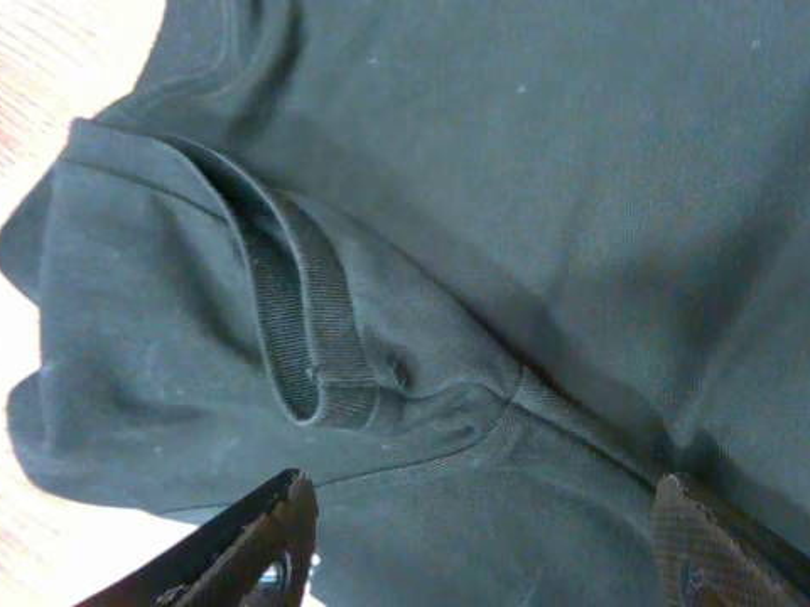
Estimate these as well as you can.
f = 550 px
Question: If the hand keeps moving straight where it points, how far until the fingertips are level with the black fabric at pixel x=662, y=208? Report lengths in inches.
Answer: 4.0 inches

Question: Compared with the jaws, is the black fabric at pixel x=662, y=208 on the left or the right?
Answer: right

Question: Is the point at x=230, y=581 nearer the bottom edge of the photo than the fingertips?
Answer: yes

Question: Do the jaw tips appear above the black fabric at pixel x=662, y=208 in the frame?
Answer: no

